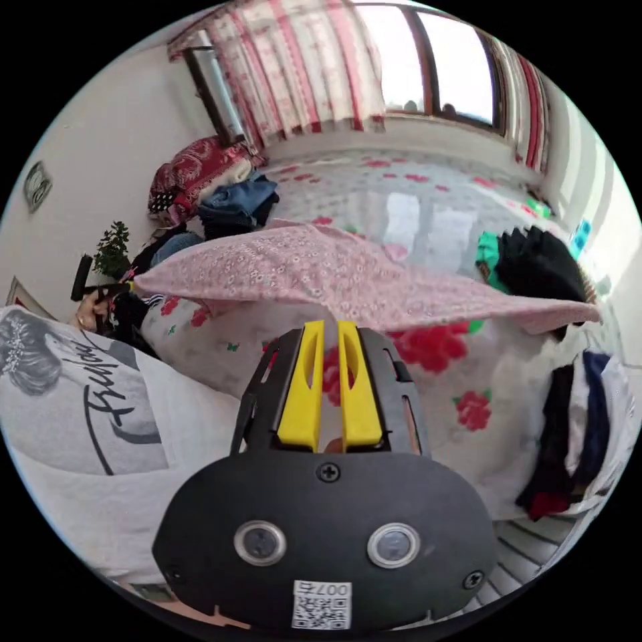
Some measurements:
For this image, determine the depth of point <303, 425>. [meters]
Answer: 0.062 m
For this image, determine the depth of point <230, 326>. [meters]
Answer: 0.461 m
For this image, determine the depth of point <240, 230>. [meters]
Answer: 0.704 m
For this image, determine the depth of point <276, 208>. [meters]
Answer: 0.794 m
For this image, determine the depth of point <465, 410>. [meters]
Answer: 0.260 m
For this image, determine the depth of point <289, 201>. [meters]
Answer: 0.813 m
